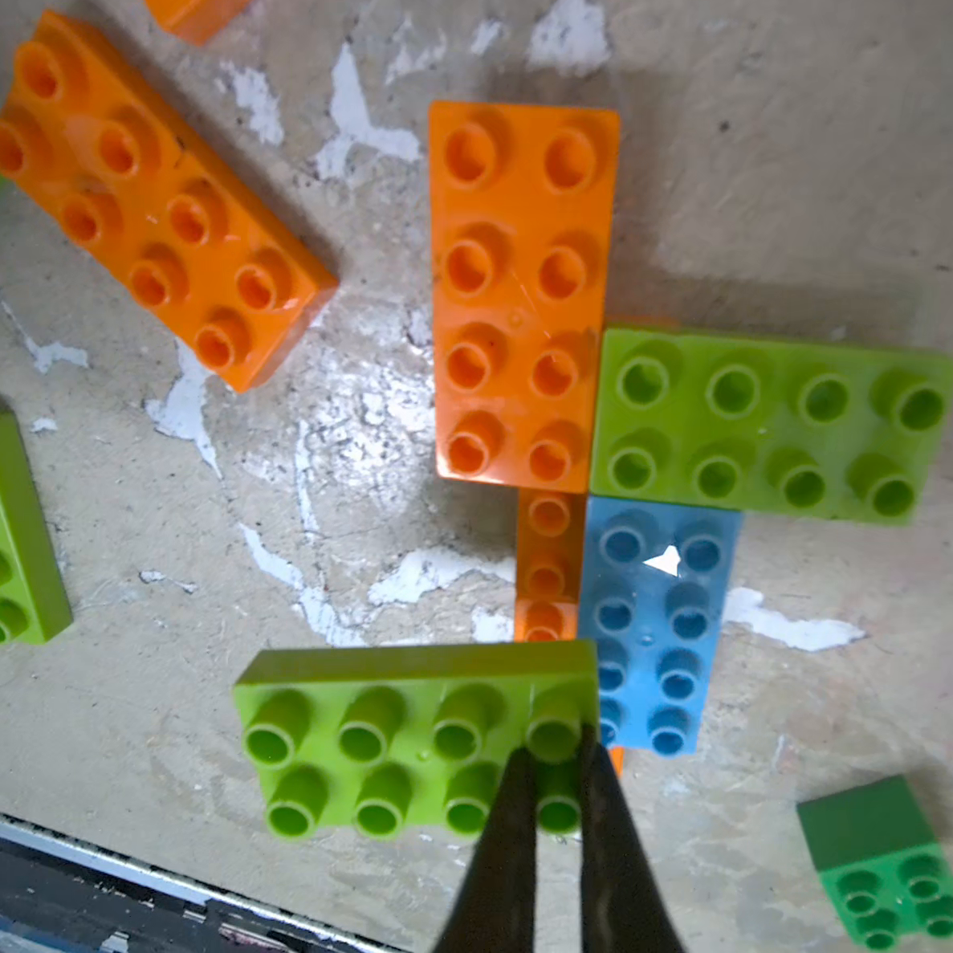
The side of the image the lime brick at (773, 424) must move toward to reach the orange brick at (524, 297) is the left.
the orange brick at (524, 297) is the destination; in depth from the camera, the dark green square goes closer
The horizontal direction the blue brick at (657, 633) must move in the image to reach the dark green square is right.
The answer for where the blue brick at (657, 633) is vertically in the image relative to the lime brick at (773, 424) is down.
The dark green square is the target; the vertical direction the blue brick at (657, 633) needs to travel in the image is down.
